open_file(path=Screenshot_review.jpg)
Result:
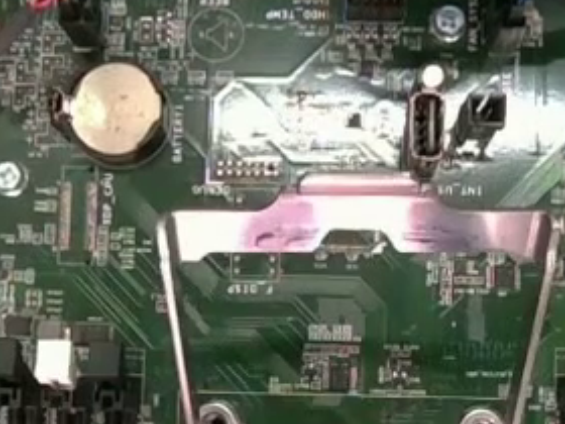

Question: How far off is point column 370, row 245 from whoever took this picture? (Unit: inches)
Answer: 6.8 inches.

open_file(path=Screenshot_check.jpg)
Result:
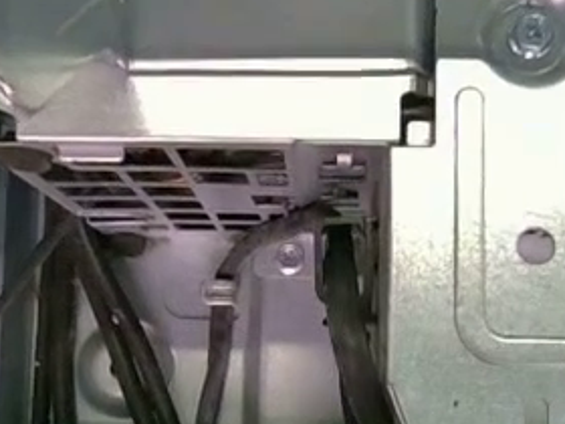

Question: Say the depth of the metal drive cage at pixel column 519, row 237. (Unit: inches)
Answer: 5.3 inches.

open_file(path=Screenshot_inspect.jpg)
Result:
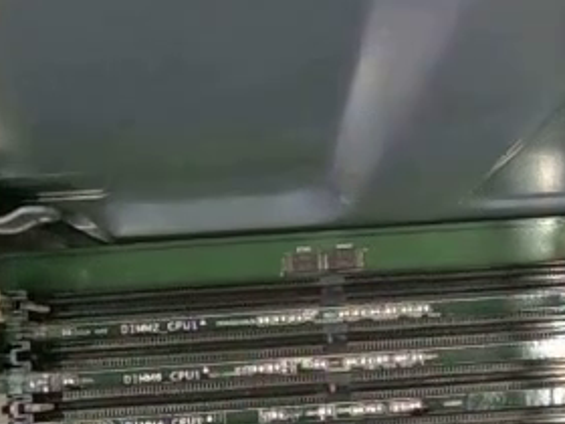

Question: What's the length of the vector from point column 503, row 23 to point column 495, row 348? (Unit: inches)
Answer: 3.8 inches.

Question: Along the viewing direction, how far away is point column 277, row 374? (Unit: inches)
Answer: 6.5 inches.

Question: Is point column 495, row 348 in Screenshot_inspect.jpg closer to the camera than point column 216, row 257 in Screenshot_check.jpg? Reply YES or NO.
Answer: YES.

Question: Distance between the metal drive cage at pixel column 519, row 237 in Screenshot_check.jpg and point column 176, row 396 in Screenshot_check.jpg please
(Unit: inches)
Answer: 4.9 inches.

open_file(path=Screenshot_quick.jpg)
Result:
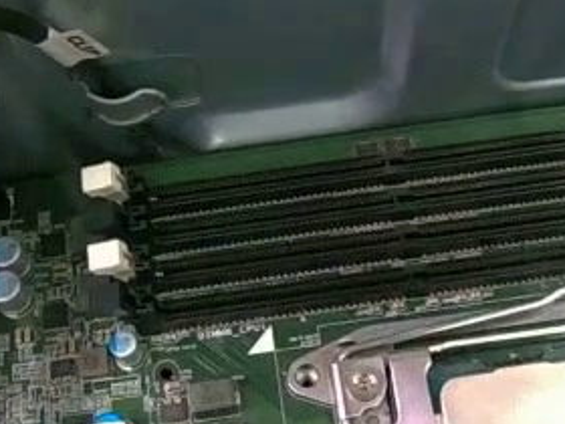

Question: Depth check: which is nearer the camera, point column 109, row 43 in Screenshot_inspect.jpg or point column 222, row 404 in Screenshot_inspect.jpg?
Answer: Point column 109, row 43 in Screenshot_inspect.jpg.

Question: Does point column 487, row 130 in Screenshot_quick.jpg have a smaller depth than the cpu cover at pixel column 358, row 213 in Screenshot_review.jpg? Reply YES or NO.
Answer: NO.

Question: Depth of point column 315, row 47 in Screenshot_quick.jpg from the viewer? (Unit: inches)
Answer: 7.3 inches.

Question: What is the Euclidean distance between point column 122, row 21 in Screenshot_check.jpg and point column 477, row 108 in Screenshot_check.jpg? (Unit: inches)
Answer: 2.4 inches.

